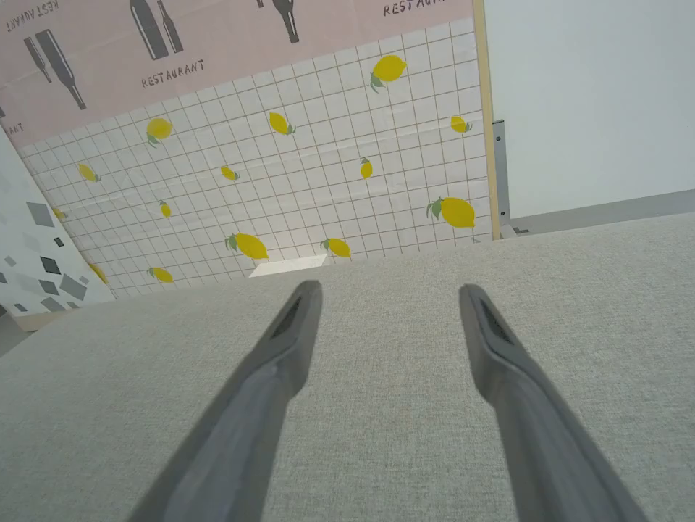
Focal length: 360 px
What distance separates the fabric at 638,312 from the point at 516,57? 842 mm.
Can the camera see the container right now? No.
